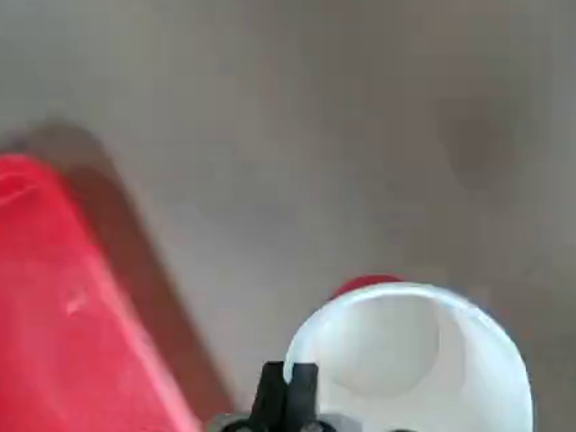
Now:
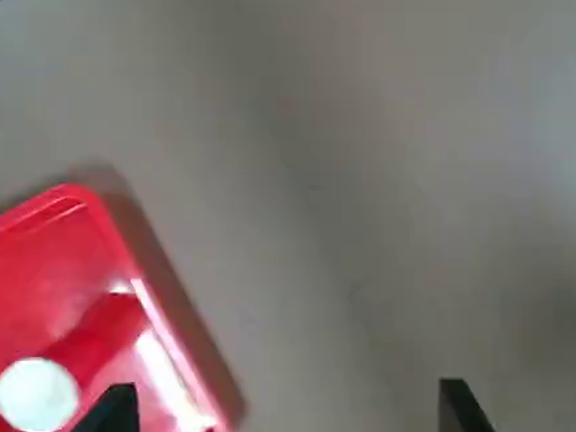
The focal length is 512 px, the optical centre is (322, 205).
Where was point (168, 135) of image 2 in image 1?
[168, 78]
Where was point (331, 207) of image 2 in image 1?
[431, 206]
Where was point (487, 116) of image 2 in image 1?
out of view
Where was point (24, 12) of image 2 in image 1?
out of view
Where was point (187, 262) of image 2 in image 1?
[200, 278]
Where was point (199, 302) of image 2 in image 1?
[218, 335]
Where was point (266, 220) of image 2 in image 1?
[324, 222]
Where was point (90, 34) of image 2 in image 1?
out of view
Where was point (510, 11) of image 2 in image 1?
out of view
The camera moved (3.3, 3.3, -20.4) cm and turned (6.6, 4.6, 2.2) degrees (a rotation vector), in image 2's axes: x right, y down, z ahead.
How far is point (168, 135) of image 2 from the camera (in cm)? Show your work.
Match in image 1: (168, 78)
Lens distortion: small
Corrected for the turn = (168, 78) rotated by (-6.6, -4.6, -2.2) degrees = (122, 143)
Parallax in x = 122 - 168 = -46 px
Pixels from centre = 122 - 322 = -200 px
Depth = (focal length * move right - pixels from centre * move ahead) / parallax = (512 * 3.3 - (-200) * (-20.4)) / (-46) = (1689.6 - 4080) / (-46) = -2390.4 / (-46) = 52.0 cm
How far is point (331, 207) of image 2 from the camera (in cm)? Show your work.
Match in image 1: (431, 206)
Lens distortion: small
Corrected for the turn = (431, 206) rotated by (-6.6, -4.6, -2.2) degrees = (390, 261)
Parallax in x = 390 - 331 = 59 px
Pixels from centre = 390 - 322 = 68 px
Depth = (focal length * move right - pixels from centre * move ahead) / parallax = (512 * 3.3 - 68 * (-20.4)) / 59 = (1689.6 - (-1387.2)) / 59 = 3076.8 / 59 = 52.1 cm
